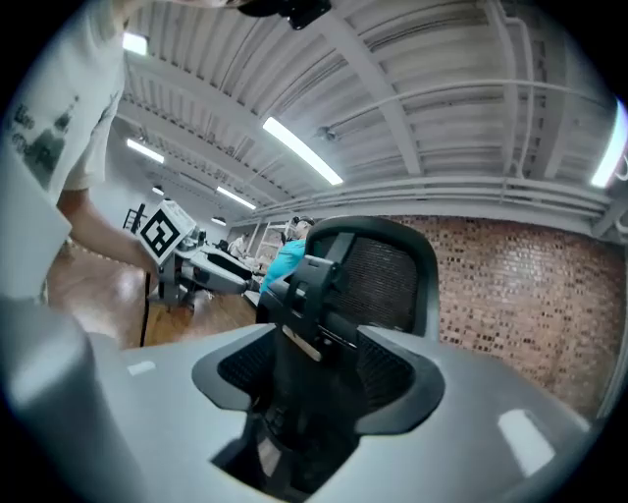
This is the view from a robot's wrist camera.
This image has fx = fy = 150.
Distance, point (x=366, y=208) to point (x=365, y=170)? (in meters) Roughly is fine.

~0.7 m

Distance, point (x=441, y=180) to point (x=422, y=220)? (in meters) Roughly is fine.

~0.6 m

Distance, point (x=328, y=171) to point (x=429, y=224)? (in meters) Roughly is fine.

~1.5 m

